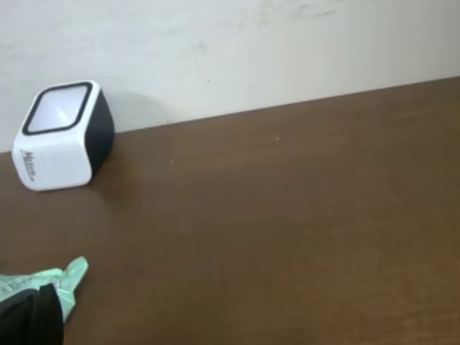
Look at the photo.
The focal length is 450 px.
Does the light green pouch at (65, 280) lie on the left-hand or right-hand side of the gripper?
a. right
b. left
b. left
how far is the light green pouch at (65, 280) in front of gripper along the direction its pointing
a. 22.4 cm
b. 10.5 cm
a. 22.4 cm
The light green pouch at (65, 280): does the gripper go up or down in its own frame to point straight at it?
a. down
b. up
a. down
